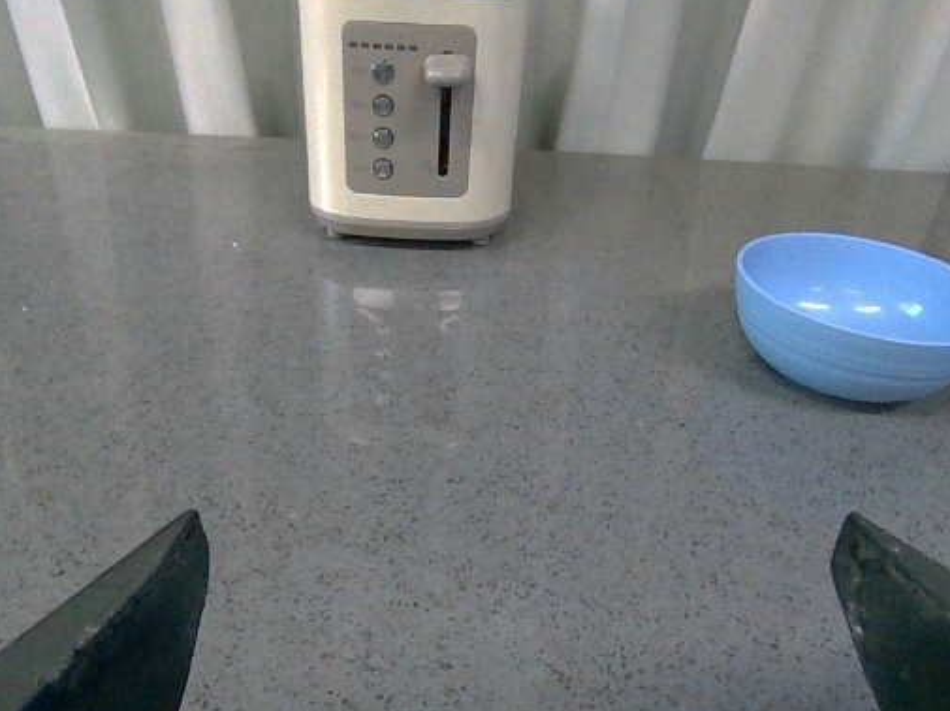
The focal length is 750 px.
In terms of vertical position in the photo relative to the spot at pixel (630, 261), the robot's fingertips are further down.
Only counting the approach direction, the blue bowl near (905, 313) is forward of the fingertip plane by 313mm.
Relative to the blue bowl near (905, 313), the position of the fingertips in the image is lower.
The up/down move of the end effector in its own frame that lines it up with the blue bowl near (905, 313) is 111mm down.
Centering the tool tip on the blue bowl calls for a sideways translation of 258mm to the right.
